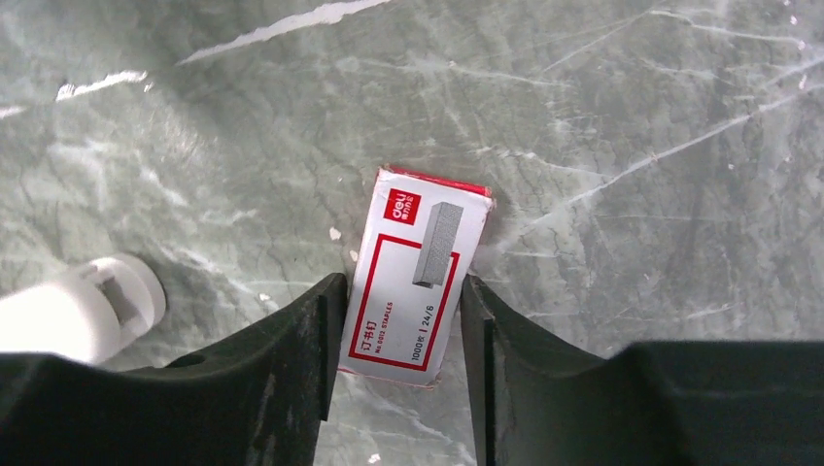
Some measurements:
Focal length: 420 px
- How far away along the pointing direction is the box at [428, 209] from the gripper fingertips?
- 0.9 centimeters.
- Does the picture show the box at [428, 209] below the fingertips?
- No.
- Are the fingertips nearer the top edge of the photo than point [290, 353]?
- Yes.
